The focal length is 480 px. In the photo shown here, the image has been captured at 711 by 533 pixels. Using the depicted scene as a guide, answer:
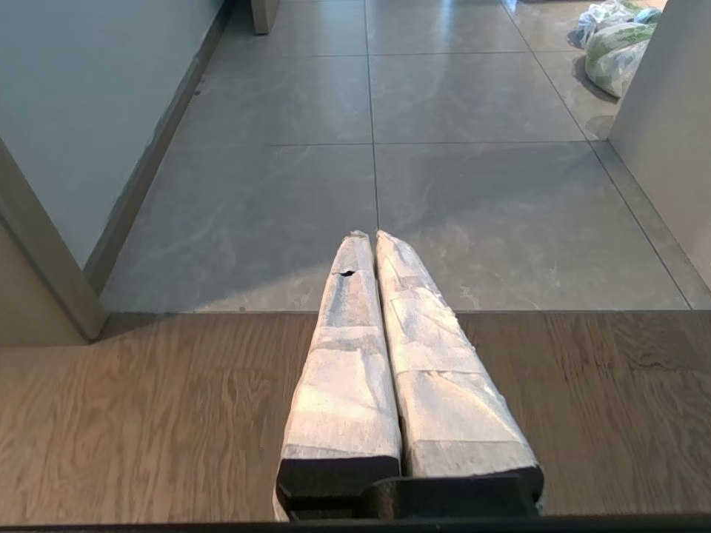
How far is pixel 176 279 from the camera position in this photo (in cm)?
101.7

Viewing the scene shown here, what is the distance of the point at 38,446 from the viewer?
0.761 meters

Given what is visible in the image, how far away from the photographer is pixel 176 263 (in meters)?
1.049

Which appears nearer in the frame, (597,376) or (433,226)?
(597,376)

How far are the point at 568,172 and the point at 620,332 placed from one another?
52.5 centimetres

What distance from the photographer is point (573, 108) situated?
60.41 inches

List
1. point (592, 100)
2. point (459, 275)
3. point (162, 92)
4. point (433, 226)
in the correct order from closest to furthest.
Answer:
point (459, 275), point (433, 226), point (162, 92), point (592, 100)

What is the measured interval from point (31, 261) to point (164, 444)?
1.203 feet

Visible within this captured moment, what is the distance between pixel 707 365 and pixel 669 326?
9.1 centimetres

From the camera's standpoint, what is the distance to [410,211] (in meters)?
1.183

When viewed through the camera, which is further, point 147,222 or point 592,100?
point 592,100

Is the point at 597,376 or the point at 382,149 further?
the point at 382,149

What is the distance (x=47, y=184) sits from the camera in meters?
0.831

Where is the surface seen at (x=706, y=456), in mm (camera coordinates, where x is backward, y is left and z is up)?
(-775, -548, -298)

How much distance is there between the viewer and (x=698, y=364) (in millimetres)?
890

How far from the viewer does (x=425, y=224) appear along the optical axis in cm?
114.9

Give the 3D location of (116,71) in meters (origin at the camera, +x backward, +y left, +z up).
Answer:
(-1.100, 0.561, 0.457)

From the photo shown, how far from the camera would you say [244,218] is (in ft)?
3.809

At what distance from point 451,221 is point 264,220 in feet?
1.464

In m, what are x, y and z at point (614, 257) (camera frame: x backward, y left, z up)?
(-1.077, -0.562, 0.017)

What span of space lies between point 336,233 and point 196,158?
1.698 ft

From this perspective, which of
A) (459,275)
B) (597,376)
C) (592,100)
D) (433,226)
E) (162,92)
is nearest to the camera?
(597,376)

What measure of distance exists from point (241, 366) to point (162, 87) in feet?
3.079
